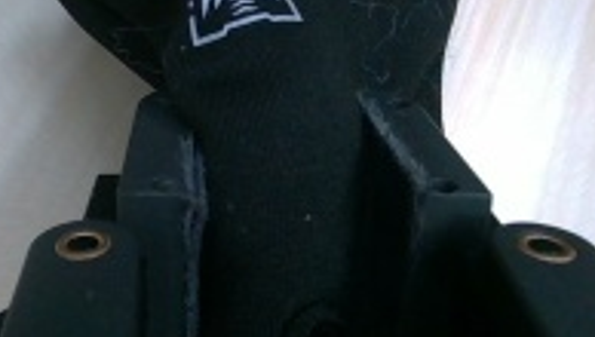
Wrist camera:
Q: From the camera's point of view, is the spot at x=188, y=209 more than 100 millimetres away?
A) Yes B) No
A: B
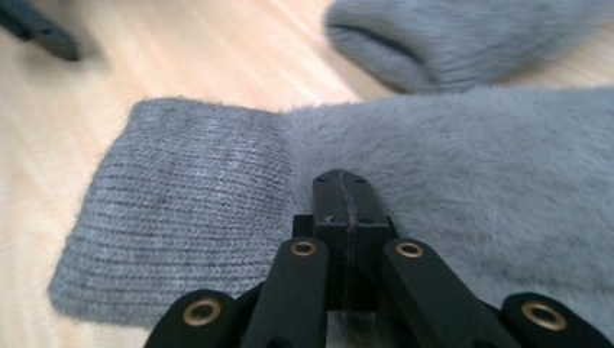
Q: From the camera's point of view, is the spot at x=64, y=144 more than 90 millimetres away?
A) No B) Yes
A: B
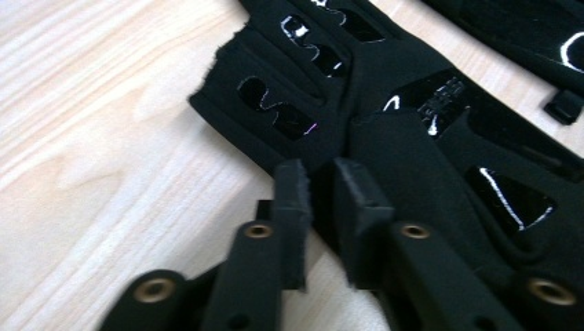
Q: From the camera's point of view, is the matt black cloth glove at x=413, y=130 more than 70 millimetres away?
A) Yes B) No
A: A
